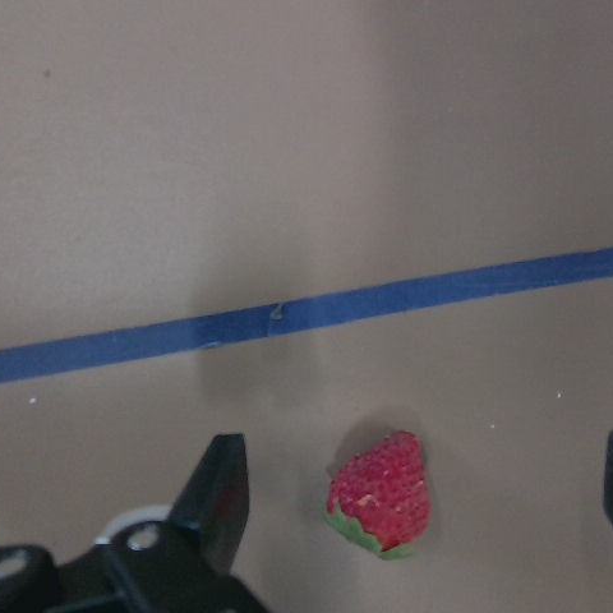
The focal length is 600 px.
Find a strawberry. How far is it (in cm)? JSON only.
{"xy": [378, 505], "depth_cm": 16.8}
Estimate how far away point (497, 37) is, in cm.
16.9
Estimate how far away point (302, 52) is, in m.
0.161
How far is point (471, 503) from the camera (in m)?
0.206
